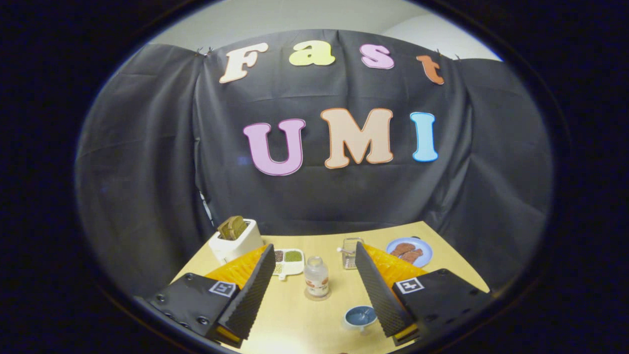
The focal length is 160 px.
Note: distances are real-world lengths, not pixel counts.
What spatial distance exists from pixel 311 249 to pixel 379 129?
0.698m

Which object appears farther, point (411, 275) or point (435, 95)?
point (435, 95)

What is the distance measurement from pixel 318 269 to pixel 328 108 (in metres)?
0.723

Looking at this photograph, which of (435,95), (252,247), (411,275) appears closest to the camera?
(411,275)

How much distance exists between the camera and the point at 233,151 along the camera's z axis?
759mm

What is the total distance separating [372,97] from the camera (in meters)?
0.693

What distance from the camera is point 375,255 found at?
0.350ft

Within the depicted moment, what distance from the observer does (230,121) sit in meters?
0.725

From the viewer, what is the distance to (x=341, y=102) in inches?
27.36

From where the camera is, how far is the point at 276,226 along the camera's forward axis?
0.848 m

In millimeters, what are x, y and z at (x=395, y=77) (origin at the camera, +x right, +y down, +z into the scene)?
(444, -643, 664)

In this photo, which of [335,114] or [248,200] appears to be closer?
[335,114]

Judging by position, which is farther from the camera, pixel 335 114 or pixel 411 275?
pixel 335 114

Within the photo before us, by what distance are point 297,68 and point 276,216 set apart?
0.908 meters

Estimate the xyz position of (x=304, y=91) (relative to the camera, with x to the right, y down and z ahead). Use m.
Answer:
(-0.051, -0.470, 0.687)

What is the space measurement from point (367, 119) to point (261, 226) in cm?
84.8

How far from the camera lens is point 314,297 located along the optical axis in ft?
1.127

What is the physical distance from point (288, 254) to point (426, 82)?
1.300 metres

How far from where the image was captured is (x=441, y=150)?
0.728 m

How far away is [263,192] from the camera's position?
2.644 feet

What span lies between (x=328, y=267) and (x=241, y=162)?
673 mm

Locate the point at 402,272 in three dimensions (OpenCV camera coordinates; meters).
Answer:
(0.057, 0.070, 0.077)

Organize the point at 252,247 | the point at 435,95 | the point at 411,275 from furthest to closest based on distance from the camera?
the point at 435,95 > the point at 252,247 > the point at 411,275
